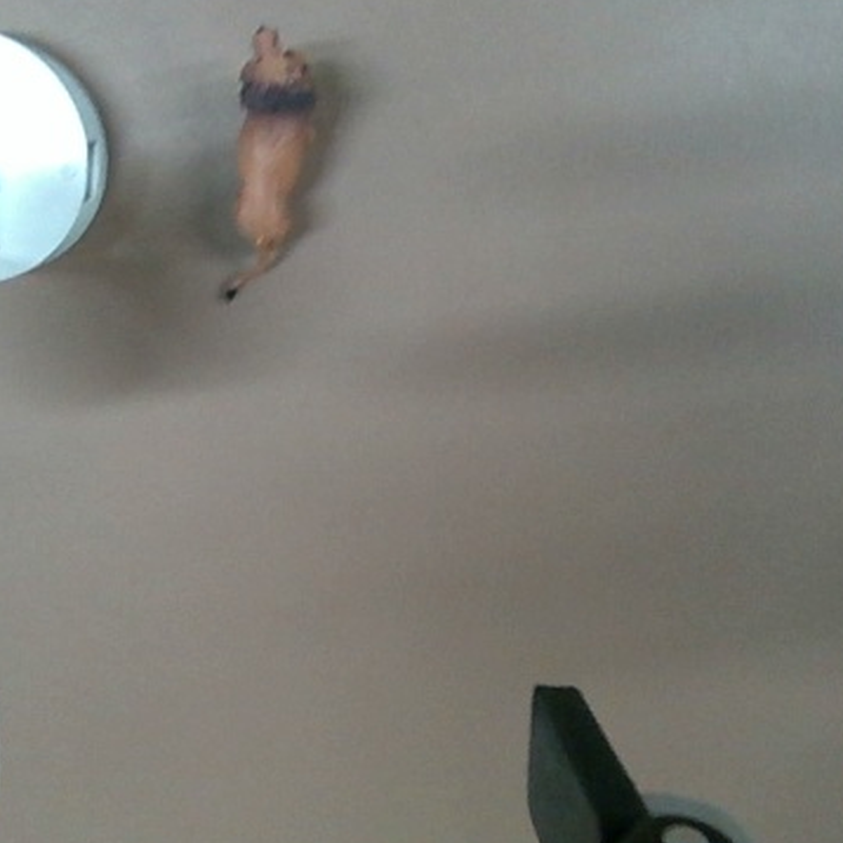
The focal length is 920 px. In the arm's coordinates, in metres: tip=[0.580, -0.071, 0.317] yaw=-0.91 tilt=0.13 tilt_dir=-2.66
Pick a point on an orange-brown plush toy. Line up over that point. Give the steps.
Orange-brown plush toy: pixel (274, 78)
Where the gripper would land: (315, 377)
Gap right in the picture ≈ -0.012 m
Gap up in the picture ≈ 0.141 m
Picture right, in the arm's axes = (cos(yaw), sin(yaw)) = (cos(-0.91), sin(-0.91)) = (0.614, -0.790)
Picture up, in the arm's axes = (-sin(yaw), cos(yaw)) = (0.790, 0.614)
Move = gap right · picture right + gap up · picture up = -0.012 · (0.614, -0.790) + 0.141 · (0.790, 0.614) = (0.104, 0.096) m
New position = tip + move = (0.580, -0.071) + (0.104, 0.096) = (0.684, 0.025) m
Distance to move = √(0.104² + 0.096²) = 0.142 m
Lined up already (within 0.02 m)? 0.142 ≥ 0.02, so no
